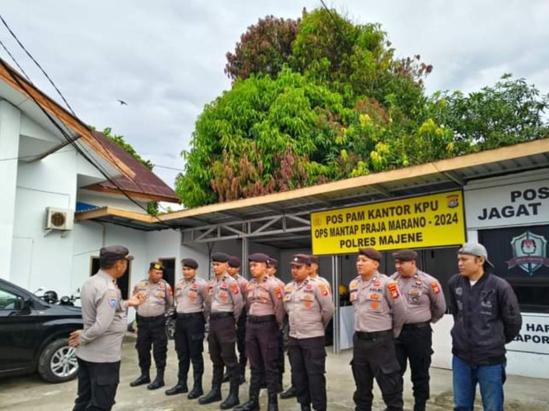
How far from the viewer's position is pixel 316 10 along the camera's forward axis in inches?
680

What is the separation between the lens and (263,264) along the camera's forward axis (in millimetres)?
5123

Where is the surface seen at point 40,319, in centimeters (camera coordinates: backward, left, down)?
(-617, 313, 153)

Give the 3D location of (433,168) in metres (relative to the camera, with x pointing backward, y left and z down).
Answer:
(-6.04, -2.13, -0.49)

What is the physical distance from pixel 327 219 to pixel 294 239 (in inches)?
157

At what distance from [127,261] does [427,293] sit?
10.2ft

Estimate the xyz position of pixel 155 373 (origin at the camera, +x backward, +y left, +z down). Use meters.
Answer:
(-6.81, 1.77, 2.50)

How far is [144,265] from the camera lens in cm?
1228

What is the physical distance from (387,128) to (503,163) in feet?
30.7

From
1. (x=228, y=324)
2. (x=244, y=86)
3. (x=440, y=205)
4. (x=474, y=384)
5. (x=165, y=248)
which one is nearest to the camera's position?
(x=474, y=384)

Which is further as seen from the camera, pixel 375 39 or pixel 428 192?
pixel 375 39

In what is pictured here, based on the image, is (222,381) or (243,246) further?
(243,246)

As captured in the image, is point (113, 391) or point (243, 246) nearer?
point (113, 391)

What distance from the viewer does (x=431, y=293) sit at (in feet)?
15.9

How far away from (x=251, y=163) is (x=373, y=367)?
10.6 metres

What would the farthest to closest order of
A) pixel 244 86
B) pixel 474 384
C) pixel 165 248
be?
pixel 244 86, pixel 165 248, pixel 474 384

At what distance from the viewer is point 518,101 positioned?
500 inches

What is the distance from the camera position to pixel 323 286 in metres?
4.67

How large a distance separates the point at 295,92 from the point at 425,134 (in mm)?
4311

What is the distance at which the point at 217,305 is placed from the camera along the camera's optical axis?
17.5ft

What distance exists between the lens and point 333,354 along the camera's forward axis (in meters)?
8.01

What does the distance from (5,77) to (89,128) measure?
1.94 meters

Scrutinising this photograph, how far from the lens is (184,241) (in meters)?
11.6
